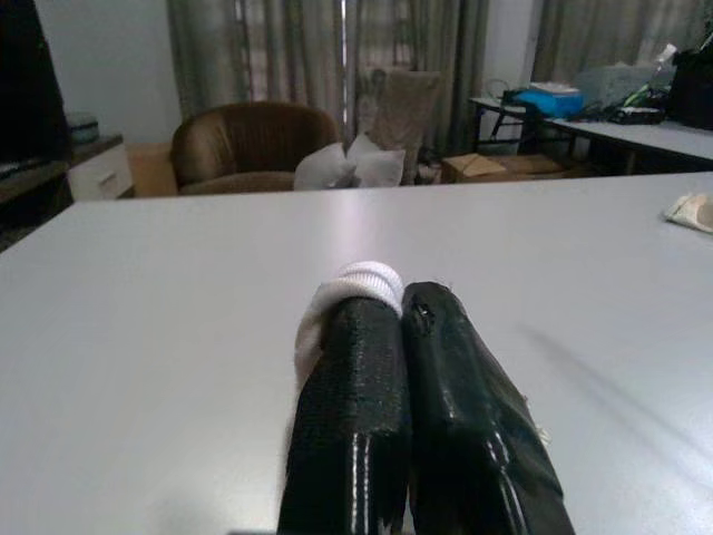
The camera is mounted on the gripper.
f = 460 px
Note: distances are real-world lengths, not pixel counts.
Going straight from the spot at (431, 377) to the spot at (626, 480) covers 271 mm.
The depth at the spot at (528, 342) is 386 mm.
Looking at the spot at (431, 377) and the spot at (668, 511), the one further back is the spot at (668, 511).
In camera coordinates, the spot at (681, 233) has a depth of 594 mm.
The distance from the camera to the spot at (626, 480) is 265 mm.
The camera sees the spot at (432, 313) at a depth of 81 mm.
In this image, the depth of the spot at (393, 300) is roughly 86 mm.
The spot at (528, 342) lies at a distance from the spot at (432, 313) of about 337 mm.
